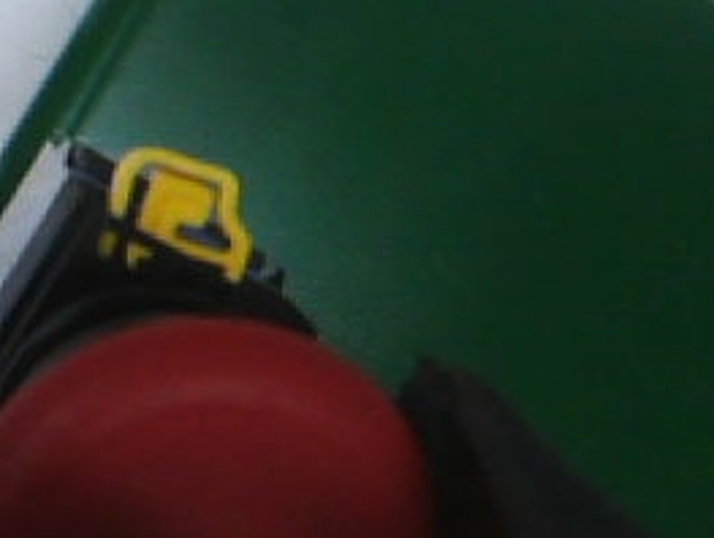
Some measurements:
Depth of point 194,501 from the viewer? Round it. Approx. 0.10 meters.
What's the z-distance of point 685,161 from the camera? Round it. Approx. 0.25 meters.
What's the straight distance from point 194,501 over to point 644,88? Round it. Approx. 0.16 meters.
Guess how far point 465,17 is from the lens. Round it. Approx. 0.23 meters.
